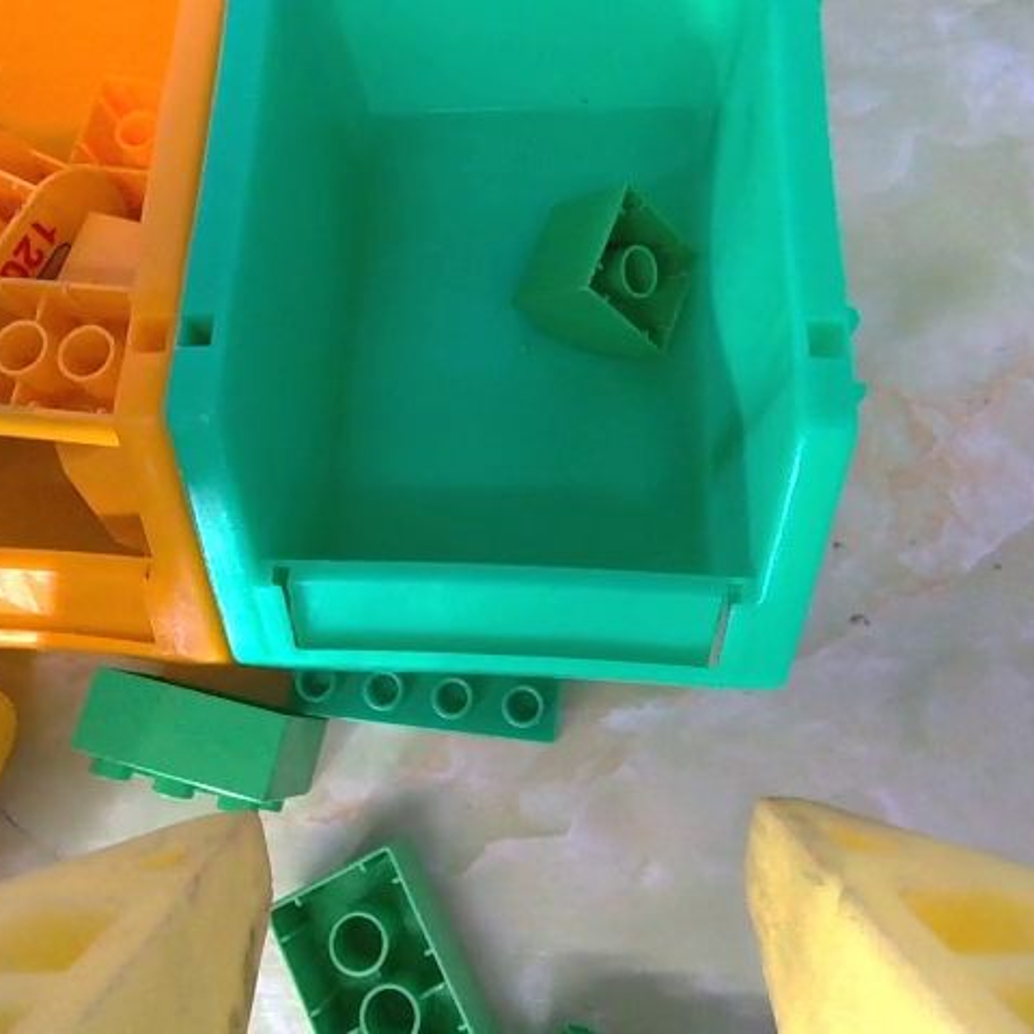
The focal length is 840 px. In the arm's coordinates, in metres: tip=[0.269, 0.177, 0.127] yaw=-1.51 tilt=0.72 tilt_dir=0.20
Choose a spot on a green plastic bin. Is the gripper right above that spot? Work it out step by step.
Green plastic bin: at (507, 615)
Spot straight below the gripper: (563, 798)
Gap right in the image ≈ -0.008 m
Gap up in the image ≈ 0.039 m
Image right, in the arm's axes = (cos(yaw), sin(yaw)) = (cos(-1.51), sin(-1.51)) = (0.061, -0.998)
Image up, in the arm's axes = (-sin(yaw), cos(yaw)) = (0.998, 0.061)
Move = gap right × image right + gap up × image up = -0.008 × (0.061, -0.998) + 0.039 × (0.998, 0.061) = (0.038, 0.010) m
New position = tip + move = (0.269, 0.177) + (0.038, 0.010) = (0.307, 0.187) m
Length of the move = √(0.038² + 0.010²) = 0.039 m
Lined up (within 0.02 m)? 0.039 ≥ 0.02, so no
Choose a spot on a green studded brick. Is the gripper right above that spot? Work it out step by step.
Green studded brick: at (367, 959)
Spot straight below the gripper: (563, 798)
Gap right in the image ≈ -0.043 m
Gap up in the image ≈ -0.031 m
Image right, in the arm's axes = (cos(yaw), sin(yaw)) = (cos(-1.51), sin(-1.51)) = (0.061, -0.998)
Image up, in the arm's axes = (-sin(yaw), cos(yaw)) = (0.998, 0.061)
Move = gap right × image right + gap up × image up = -0.043 × (0.061, -0.998) + (-0.031) × (0.998, 0.061) = (-0.034, 0.041) m
New position = tip + move = (0.269, 0.177) + (-0.034, 0.041) = (0.235, 0.218) m
Length of the move = √((-0.034)² + 0.041²) = 0.053 m
Lined up (within 0.02 m)? 0.053 ≥ 0.02, so no
